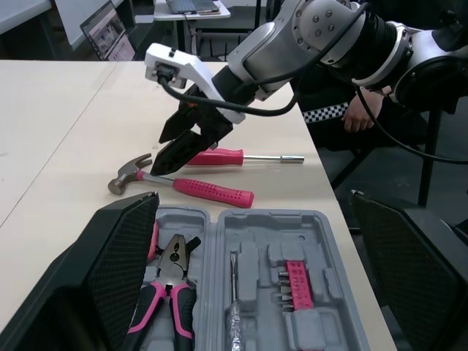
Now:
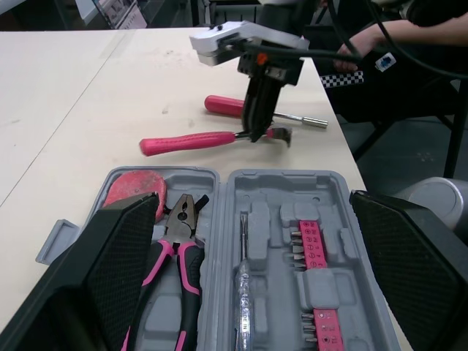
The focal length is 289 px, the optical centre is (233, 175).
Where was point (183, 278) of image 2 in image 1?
[176, 322]
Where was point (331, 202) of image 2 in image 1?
[316, 240]
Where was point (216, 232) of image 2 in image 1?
[208, 273]
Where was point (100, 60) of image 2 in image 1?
[90, 92]
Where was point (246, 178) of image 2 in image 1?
[235, 217]
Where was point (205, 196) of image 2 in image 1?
[196, 238]
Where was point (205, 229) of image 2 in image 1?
[196, 270]
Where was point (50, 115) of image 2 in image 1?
[39, 149]
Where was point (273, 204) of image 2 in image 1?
[261, 244]
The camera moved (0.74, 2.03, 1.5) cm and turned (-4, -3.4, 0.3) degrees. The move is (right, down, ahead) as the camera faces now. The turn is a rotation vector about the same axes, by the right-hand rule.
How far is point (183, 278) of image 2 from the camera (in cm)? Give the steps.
In image 1: (176, 322)
Lens distortion: small
Corrected for the turn = (176, 322) rotated by (4, 3.4, -0.3) degrees = (196, 296)
Shift in y = 296 - 278 = 18 px
Pixels from centre = 296 - 175 = 121 px
Depth = (focal length × move down - pixels from centre × move ahead) / shift = (289 × 2.03 - 121 × 1.5) / 18 = (586.67 - 181.5) / 18 = 405.17 / 18 = 22.5 cm
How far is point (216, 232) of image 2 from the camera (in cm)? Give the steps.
In image 1: (208, 273)
Lens distortion: small
Corrected for the turn = (208, 273) rotated by (4, 3.4, -0.3) degrees = (226, 251)
Shift in y = 251 - 232 = 19 px
Pixels from centre = 251 - 175 = 76 px
Depth = (focal length × move down - pixels from centre × move ahead) / shift = (289 × 2.03 - 76 × 1.5) / 19 = (586.67 - 114) / 19 = 472.67 / 19 = 24.9 cm
